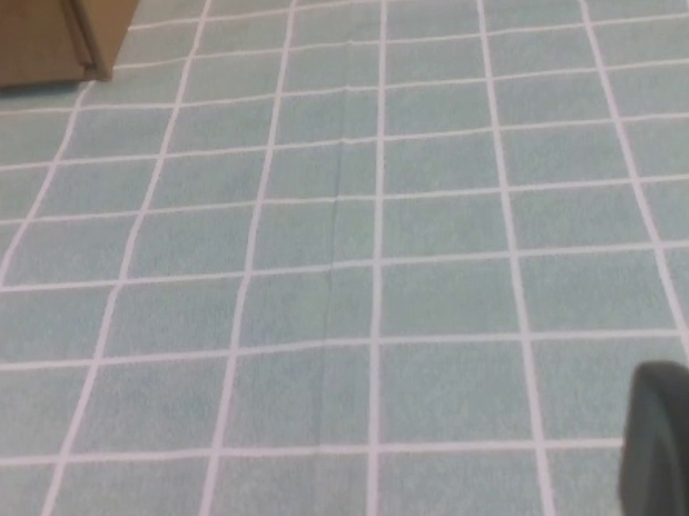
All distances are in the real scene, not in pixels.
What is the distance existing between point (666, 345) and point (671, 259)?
39 mm

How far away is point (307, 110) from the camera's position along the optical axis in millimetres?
405

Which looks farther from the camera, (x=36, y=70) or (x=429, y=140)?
(x=36, y=70)

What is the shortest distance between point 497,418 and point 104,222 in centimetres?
17.5

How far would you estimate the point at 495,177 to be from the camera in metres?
0.356

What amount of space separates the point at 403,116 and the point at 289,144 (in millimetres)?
50

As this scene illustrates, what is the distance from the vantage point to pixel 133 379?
30.0 cm

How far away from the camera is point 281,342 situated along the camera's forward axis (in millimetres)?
304

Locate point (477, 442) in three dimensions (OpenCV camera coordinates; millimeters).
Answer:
(38, 53, 267)

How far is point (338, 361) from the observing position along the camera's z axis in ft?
0.970

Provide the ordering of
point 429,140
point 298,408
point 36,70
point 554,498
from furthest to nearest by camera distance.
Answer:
point 36,70, point 429,140, point 298,408, point 554,498

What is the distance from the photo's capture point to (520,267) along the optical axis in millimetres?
318

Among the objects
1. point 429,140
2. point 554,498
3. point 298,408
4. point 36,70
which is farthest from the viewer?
point 36,70

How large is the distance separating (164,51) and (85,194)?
4.43 inches

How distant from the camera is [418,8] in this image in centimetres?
46.1

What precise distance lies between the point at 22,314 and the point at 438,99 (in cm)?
19.1

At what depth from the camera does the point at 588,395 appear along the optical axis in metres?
0.275

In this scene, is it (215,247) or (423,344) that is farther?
(215,247)

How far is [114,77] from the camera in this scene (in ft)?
1.454

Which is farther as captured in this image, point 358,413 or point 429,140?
point 429,140

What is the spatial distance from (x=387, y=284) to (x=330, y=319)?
2.5cm

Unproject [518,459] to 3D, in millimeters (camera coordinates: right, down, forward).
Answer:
(49, 56, 261)

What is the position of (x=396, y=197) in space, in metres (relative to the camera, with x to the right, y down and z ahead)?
(0.020, -0.023, 0.353)
